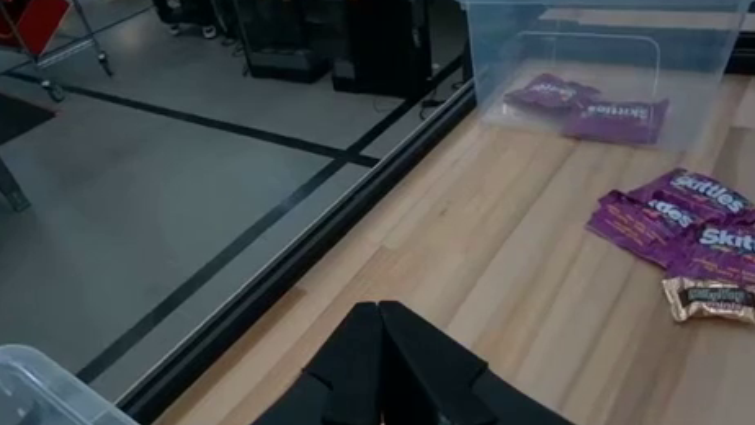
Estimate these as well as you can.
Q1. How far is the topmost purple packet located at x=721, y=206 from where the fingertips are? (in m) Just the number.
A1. 0.419

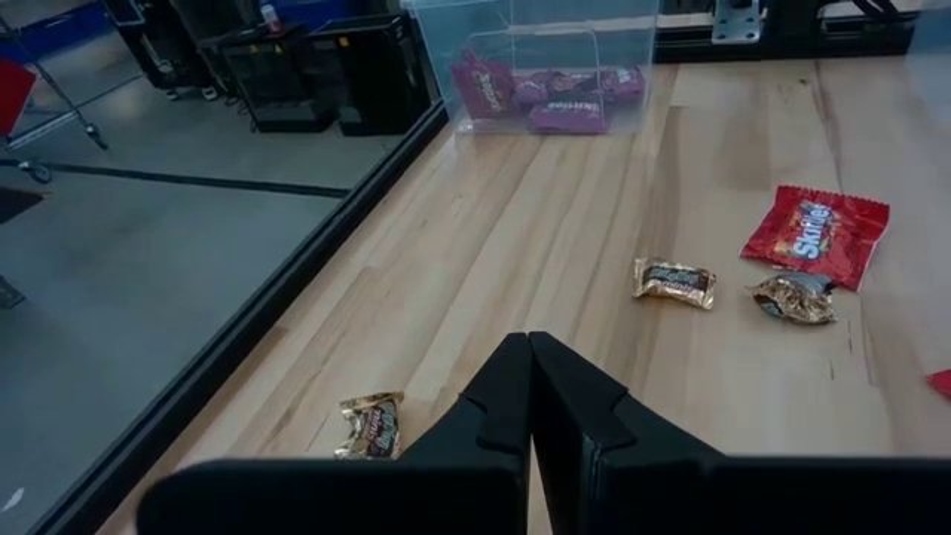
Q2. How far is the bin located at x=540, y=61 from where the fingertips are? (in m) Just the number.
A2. 0.422

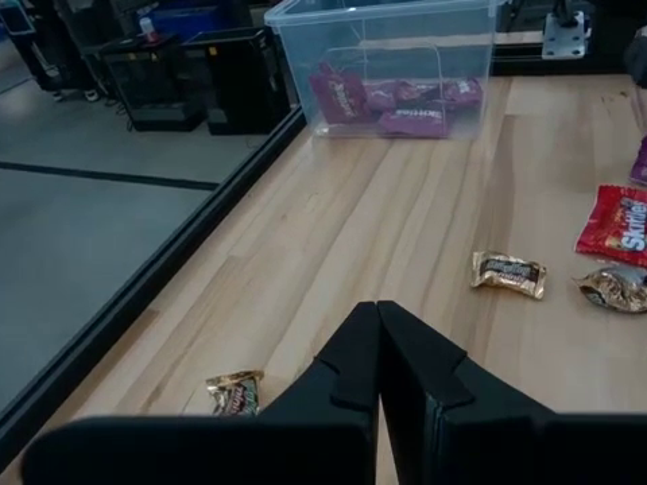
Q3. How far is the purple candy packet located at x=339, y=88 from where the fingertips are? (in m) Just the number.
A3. 0.443

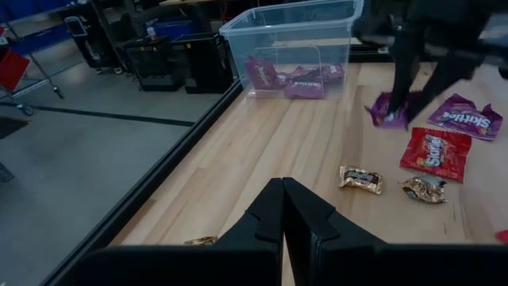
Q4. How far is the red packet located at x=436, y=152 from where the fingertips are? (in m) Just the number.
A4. 0.318

